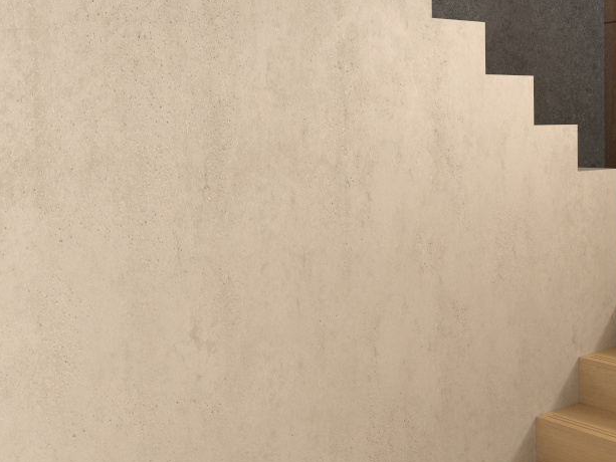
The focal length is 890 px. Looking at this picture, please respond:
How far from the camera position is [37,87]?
2169 millimetres

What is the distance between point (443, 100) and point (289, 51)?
24.8 inches

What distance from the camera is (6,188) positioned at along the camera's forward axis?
2150mm

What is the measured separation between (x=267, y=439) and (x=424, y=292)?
0.71 metres

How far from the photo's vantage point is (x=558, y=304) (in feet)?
11.0

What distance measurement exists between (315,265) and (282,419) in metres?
0.46

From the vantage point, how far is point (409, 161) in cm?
287

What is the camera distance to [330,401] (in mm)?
2763

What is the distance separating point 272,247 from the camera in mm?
2596

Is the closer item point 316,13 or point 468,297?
point 316,13

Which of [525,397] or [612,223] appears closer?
[525,397]

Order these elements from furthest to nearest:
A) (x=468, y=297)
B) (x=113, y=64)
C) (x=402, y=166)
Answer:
(x=468, y=297) → (x=402, y=166) → (x=113, y=64)

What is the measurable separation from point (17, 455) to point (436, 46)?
1739mm

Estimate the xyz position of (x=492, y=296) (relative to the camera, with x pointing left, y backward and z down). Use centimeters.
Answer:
(-65, -314, 23)

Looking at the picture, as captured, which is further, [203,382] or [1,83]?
[203,382]

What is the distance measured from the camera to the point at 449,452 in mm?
3079

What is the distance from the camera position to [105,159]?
228 centimetres

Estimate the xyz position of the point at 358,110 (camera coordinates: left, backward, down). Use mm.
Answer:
(-155, -2733, -371)

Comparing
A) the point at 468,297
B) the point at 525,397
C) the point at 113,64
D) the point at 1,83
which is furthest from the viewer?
the point at 525,397

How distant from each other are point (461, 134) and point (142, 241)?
1.20 m

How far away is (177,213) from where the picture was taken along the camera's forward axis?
2412 millimetres

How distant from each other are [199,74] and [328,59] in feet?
1.43

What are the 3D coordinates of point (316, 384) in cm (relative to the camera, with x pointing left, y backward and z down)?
(-3, -273, 46)
